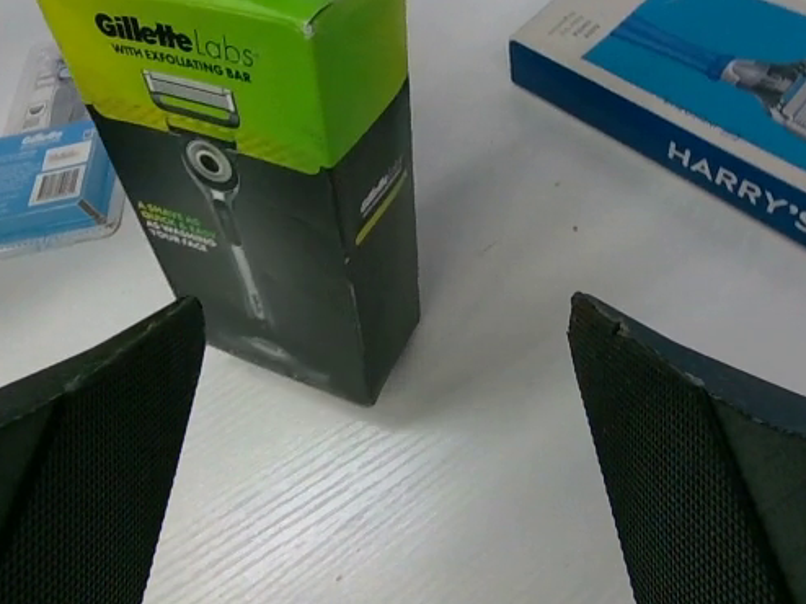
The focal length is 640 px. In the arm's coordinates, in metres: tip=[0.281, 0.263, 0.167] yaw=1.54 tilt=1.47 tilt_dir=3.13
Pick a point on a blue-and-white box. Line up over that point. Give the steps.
Blue-and-white box: pixel (44, 183)
Spot straight below the gripper: (448, 474)
Gap right in the picture ≈ -0.236 m
Gap up in the picture ≈ 0.177 m
Picture right, in the arm's axes = (cos(yaw), sin(yaw)) = (cos(1.54), sin(1.54)) = (0.031, 1.000)
Picture up, in the arm's axes = (-sin(yaw), cos(yaw)) = (-1.000, 0.031)
Move = gap right × picture right + gap up × picture up = -0.236 × (0.031, 1.000) + 0.177 × (-1.000, 0.031) = (-0.184, -0.231) m
Goal = tip + move = (0.281, 0.263) + (-0.184, -0.231) = (0.097, 0.032) m
Length of the move = √((-0.184)² + (-0.231)²) = 0.295 m
Lined up before the move (within 0.02 m)? 0.295 ≥ 0.02, so no
